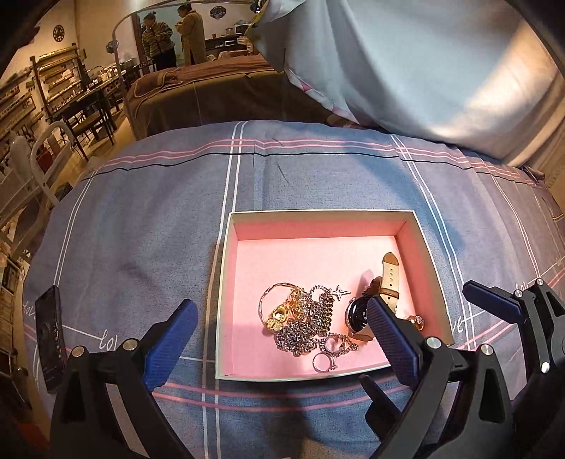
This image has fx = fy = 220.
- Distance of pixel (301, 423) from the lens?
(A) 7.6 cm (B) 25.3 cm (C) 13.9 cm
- (C)
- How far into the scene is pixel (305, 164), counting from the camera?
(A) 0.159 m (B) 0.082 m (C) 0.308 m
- (C)
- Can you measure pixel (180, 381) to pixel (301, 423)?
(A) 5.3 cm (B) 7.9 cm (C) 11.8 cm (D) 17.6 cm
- (C)
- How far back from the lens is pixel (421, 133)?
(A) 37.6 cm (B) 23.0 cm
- (A)
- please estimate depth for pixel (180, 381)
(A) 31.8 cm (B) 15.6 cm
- (B)
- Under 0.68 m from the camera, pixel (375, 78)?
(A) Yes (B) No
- (A)
